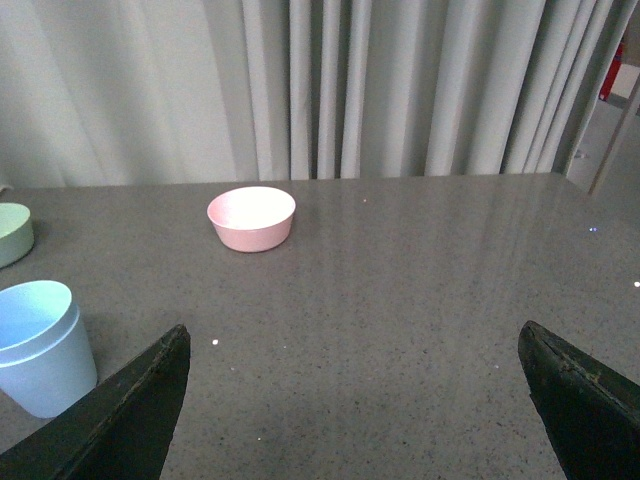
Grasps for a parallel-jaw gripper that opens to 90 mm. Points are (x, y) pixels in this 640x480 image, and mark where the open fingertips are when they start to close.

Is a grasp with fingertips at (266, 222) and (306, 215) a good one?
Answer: Yes

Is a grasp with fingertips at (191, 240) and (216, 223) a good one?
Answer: No

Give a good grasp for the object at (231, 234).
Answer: [[263, 222], [309, 223]]

